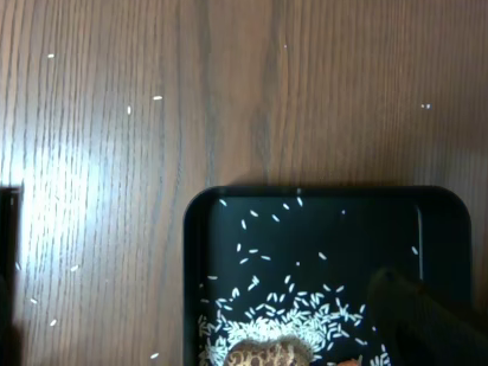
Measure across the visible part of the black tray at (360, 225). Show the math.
Actual size ≈ 18.8 cm
Edge pixels: (185, 275), (470, 275)
Size in pixels = 470 − 185 = 285 px
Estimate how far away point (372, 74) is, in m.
0.29
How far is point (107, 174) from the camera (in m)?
0.30
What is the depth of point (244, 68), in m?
0.30
